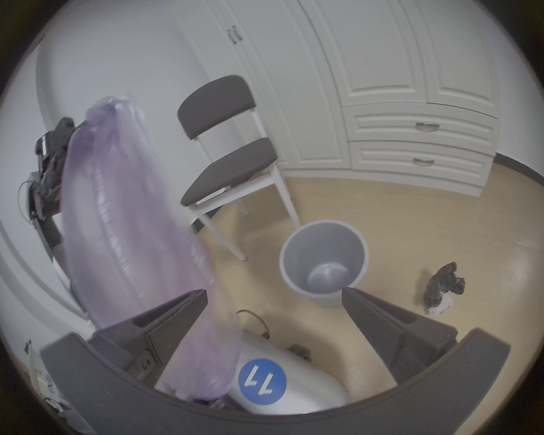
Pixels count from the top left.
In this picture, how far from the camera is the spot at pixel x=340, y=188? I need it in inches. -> 33.2 inches
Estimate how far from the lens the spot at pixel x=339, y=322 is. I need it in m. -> 0.397 metres
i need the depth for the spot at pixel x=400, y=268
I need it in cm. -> 41.6 centimetres
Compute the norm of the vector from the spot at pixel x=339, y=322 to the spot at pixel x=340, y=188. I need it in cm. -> 71.8 centimetres
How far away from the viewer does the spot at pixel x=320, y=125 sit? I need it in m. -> 0.702 metres
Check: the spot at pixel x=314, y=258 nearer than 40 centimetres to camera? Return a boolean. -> false
